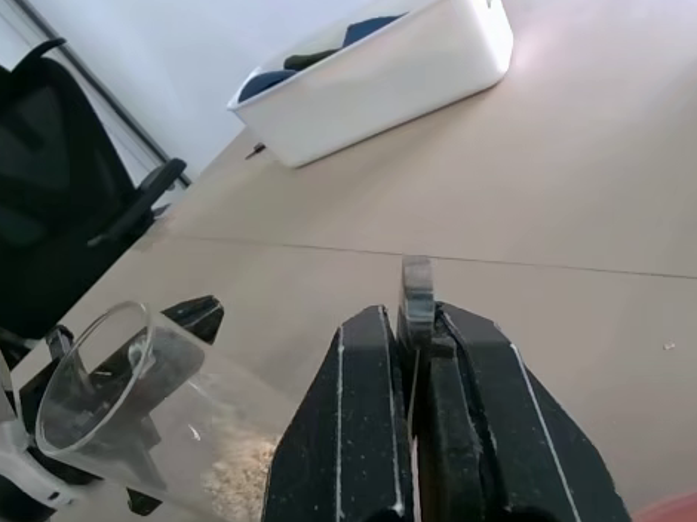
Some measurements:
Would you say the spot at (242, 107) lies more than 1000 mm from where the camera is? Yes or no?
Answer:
No
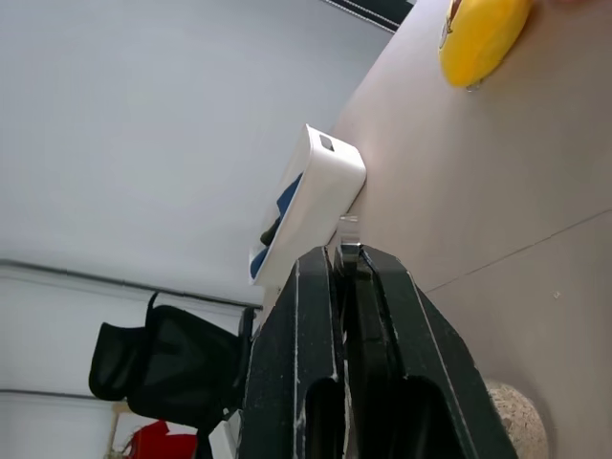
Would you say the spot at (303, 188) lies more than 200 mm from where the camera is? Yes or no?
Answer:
Yes
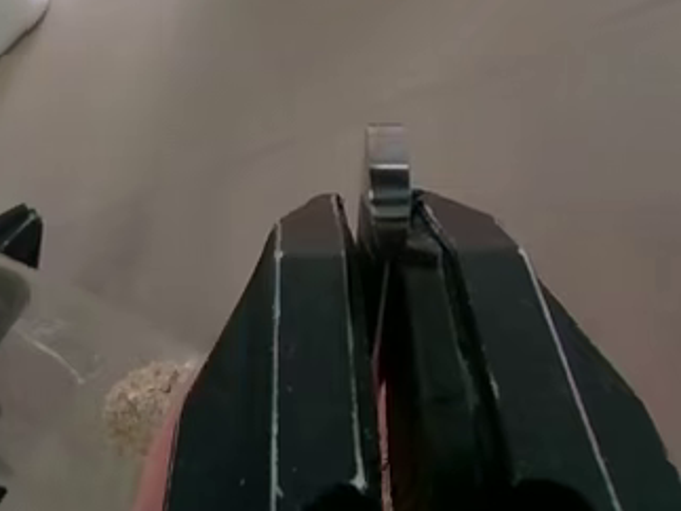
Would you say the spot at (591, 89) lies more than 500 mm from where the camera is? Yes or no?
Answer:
No
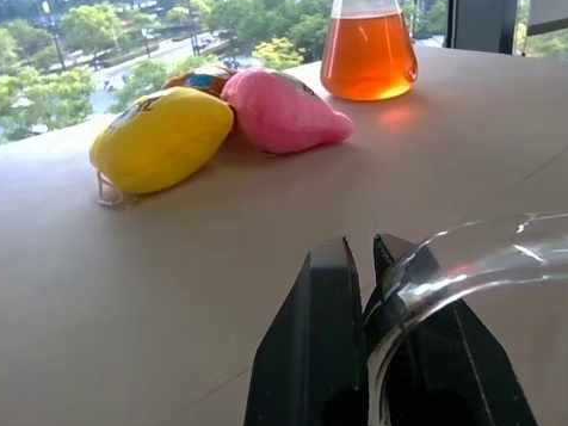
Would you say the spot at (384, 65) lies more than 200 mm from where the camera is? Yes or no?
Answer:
Yes
